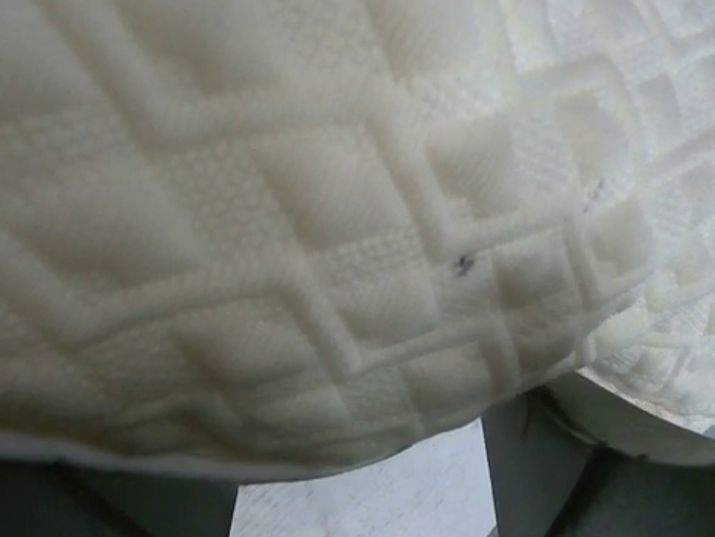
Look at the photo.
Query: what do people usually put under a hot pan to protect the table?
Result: A trivet
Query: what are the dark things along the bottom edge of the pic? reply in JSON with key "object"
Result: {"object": "gripper fingers"}
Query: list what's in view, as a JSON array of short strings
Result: ["cream quilted fabric item", "second cream textured item", "dark gripper fingers", "white surface"]
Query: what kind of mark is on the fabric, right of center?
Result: There's a small dark smudge or stain on it.
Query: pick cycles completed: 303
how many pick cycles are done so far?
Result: 303 pick cycles
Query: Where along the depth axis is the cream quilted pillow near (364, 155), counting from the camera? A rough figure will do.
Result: 0.06 m
